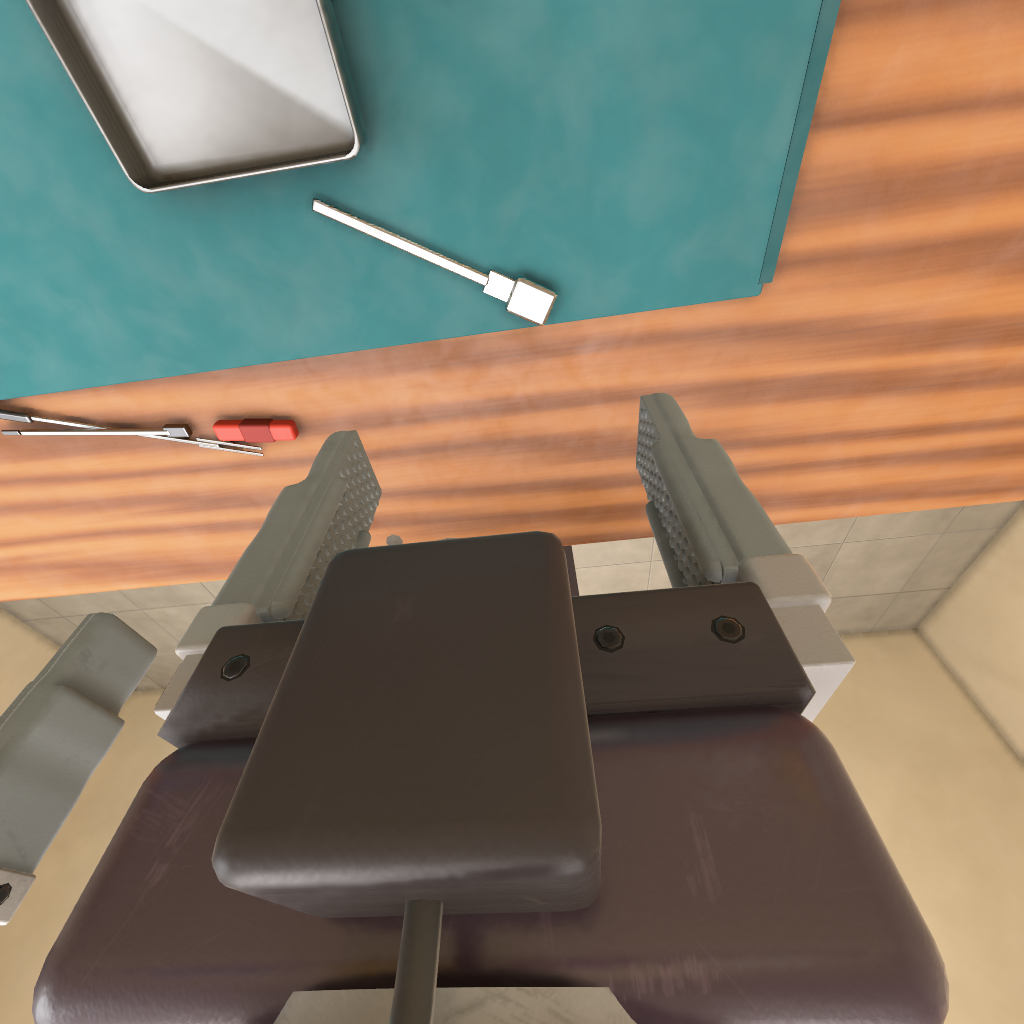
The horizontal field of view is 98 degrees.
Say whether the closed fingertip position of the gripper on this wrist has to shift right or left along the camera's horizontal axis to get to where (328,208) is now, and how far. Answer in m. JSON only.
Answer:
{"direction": "left", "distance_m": 0.122}

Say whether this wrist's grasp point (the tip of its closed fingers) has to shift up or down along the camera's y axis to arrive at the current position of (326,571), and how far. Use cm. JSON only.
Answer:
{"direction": "down", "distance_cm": 3.1}

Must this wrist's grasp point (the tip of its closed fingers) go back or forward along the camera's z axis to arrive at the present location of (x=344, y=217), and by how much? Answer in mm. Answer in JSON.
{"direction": "forward", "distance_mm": 152}

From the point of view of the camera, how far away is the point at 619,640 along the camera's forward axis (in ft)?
0.221

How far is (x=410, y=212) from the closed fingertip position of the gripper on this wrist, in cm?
25.2

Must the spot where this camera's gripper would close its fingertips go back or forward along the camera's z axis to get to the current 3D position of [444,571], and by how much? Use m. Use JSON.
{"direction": "back", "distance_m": 0.103}

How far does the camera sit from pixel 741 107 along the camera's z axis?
0.277 metres

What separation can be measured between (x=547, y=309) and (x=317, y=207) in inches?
6.87

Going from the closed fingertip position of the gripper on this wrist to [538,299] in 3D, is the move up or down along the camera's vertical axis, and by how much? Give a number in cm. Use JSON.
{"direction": "up", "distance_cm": 14.1}

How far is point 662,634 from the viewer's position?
6.7cm

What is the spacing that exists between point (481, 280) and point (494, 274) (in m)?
0.011

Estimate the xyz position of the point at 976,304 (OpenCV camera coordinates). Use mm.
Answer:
(382, -171, 364)

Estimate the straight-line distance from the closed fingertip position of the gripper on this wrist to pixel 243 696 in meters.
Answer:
0.109

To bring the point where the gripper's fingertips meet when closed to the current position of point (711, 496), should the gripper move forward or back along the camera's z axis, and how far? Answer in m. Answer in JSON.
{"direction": "back", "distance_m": 0.054}

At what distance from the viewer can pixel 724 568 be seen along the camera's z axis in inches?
3.46

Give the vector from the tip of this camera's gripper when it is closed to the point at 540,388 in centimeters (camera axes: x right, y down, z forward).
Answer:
(3.0, -9.1, 25.2)

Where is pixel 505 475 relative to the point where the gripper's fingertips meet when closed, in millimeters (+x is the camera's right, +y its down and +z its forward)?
(-3, -16, 319)

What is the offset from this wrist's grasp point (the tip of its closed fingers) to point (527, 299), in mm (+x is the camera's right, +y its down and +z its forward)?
(16, -141, 185)

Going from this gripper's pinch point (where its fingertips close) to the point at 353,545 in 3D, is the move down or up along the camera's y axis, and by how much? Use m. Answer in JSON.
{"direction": "down", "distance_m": 0.033}
